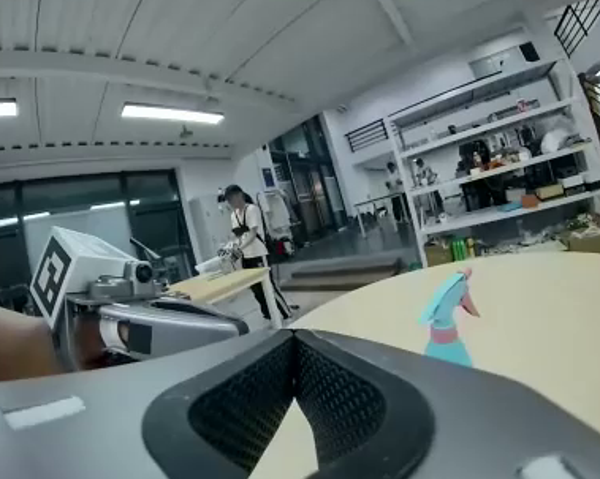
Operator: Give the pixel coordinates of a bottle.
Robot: x=447, y=321
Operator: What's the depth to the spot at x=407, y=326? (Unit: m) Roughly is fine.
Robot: 0.6 m.
